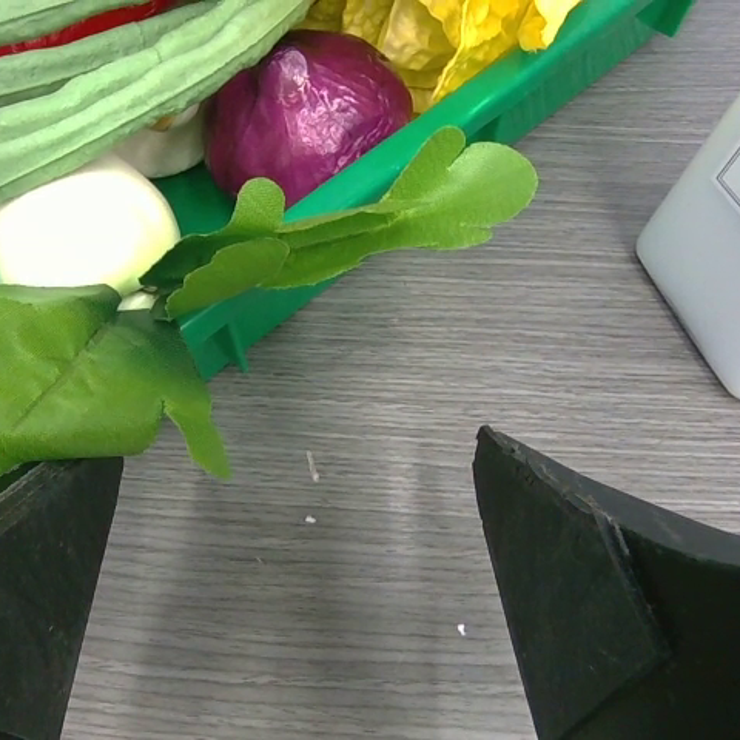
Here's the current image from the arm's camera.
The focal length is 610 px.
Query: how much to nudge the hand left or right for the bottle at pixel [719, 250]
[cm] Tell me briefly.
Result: 13.2 cm right, roughly.
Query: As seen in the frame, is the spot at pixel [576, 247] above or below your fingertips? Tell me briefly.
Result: The spot at pixel [576, 247] appears above the fingertips in the frame.
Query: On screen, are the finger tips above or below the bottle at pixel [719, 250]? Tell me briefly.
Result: The finger tips appear below the bottle at pixel [719, 250] in the image.
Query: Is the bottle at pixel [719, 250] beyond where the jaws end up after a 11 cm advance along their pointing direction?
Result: No.
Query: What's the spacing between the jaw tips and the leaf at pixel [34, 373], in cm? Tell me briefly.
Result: Around 6.5 cm, I'd say.
